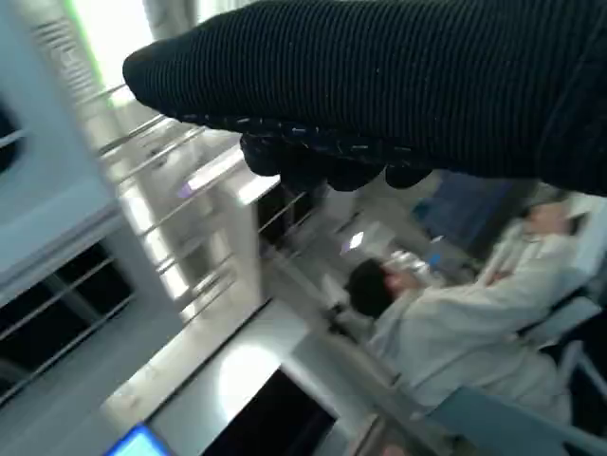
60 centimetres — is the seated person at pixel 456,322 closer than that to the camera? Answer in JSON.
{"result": false}
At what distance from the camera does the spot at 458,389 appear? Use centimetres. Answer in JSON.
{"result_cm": 104.8}
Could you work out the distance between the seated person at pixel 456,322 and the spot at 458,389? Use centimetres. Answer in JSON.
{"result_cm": 19.9}
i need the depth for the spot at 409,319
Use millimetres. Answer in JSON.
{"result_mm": 1078}
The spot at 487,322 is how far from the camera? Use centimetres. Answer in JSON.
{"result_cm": 98.5}
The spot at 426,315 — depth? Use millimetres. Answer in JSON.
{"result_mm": 1050}
